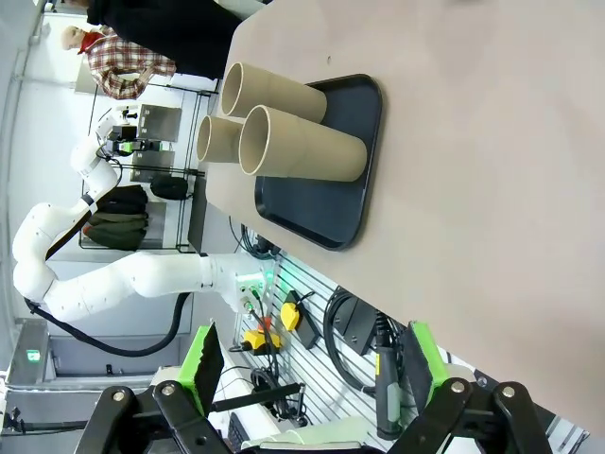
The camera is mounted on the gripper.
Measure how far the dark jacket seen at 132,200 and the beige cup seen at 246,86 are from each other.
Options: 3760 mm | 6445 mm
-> 3760 mm
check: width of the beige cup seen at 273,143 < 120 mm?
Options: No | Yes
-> Yes
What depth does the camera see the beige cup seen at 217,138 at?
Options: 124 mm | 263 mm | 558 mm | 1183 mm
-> 558 mm
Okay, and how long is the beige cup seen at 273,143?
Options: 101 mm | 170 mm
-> 170 mm
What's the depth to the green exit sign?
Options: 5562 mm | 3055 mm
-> 3055 mm
